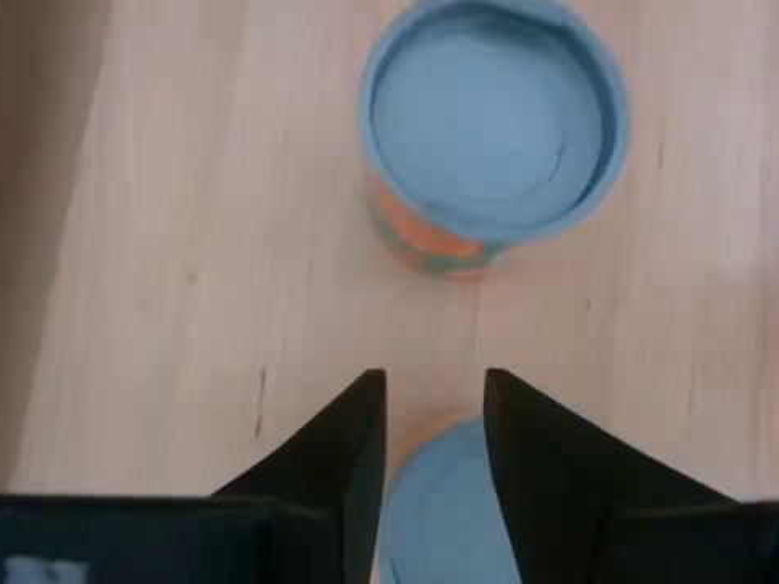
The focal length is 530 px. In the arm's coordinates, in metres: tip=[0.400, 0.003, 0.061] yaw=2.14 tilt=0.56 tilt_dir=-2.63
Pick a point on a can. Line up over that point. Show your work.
Can: pixel (494, 103)
Spot straight below the gripper: (408, 395)
Gap right in the image ≈ 0.018 m
Gap up in the image ≈ 0.071 m
Image right, in the arm's axes = (cos(yaw), sin(yaw)) = (cos(2.14), sin(2.14)) = (-0.539, 0.842)
Image up, in the arm's axes = (-sin(yaw), cos(yaw)) = (-0.842, -0.539)
Move = gap right × image right + gap up × image up = 0.018 × (-0.539, 0.842) + 0.071 × (-0.842, -0.539) = (-0.069, -0.023) m
New position = tip + move = (0.400, 0.003) + (-0.069, -0.023) = (0.331, -0.020) m
Distance to move = √((-0.069)² + (-0.023)²) = 0.073 m
Already lined up (within 0.02 m)? 0.073 ≥ 0.02, so no
